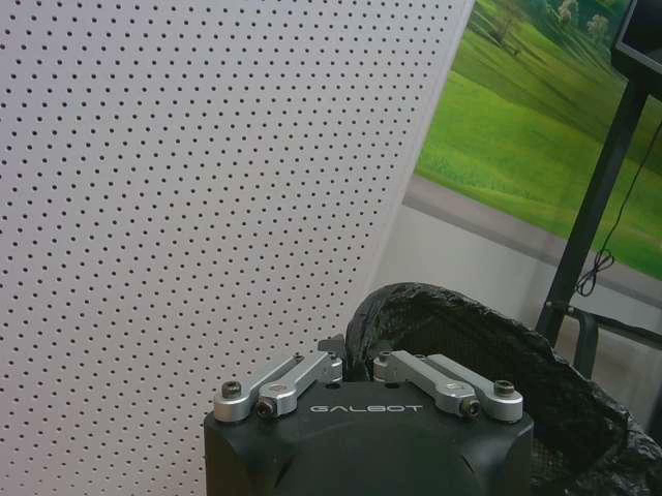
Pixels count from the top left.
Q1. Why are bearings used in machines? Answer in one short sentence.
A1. They reduce friction between moving parts.

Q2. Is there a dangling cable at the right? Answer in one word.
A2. Yes

Q3. What is the distance between the camera and the spot at column 186, row 207? Answer in meters. Number only.
A3. 0.463

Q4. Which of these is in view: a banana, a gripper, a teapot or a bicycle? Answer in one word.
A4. Gripper

Q5. The spot at column 167, row 252 — depth? Answer in meters. Number only.
A5. 0.463

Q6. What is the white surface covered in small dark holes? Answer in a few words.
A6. A perforated panel

